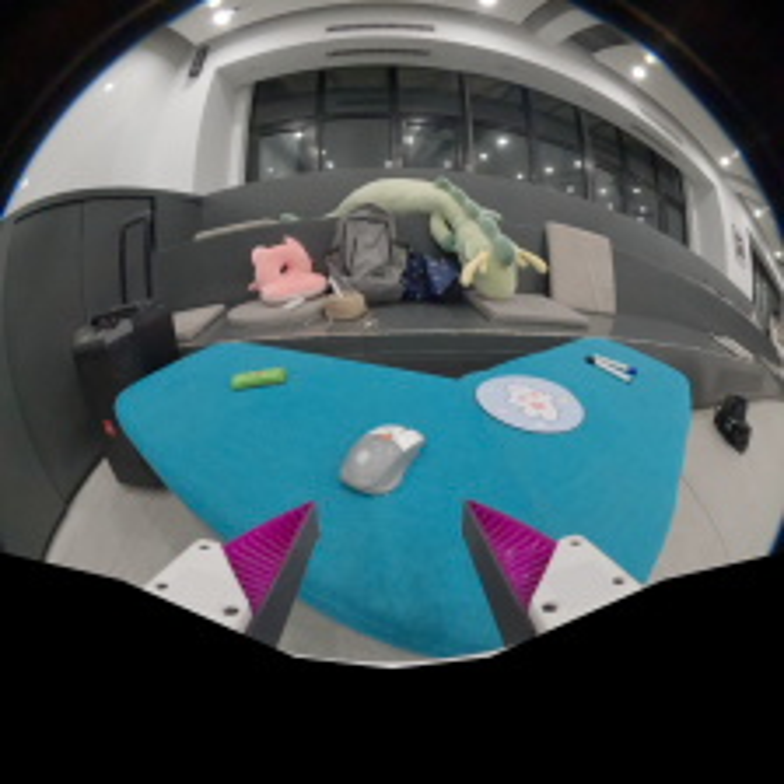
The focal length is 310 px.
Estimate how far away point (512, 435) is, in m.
0.417
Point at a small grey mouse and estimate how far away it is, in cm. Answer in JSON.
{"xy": [376, 463], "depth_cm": 33.3}
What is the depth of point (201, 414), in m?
0.467
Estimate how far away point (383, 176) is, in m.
1.608
